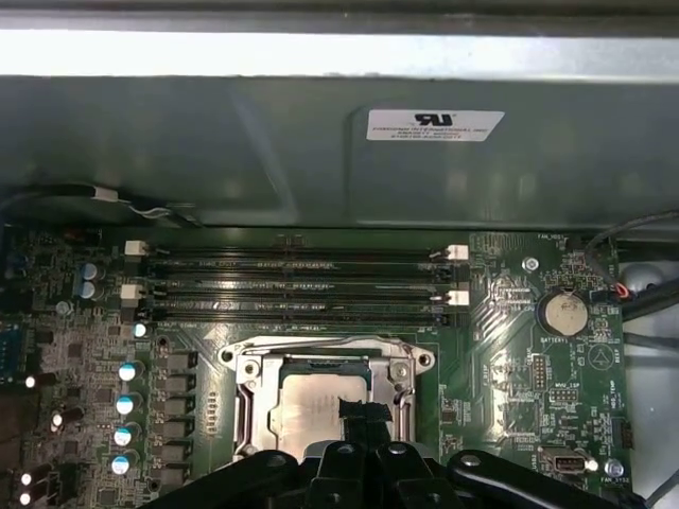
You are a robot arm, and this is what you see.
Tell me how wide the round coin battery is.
2.4 centimetres
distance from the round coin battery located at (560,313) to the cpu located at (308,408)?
12.7 centimetres
